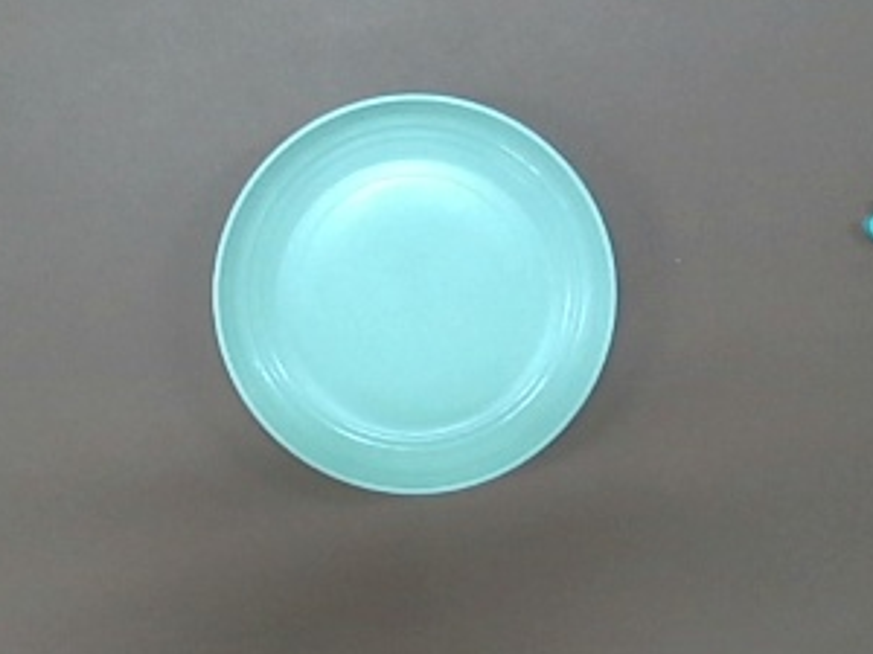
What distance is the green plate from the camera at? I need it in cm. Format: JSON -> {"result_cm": 57.1}
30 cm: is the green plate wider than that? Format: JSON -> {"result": false}
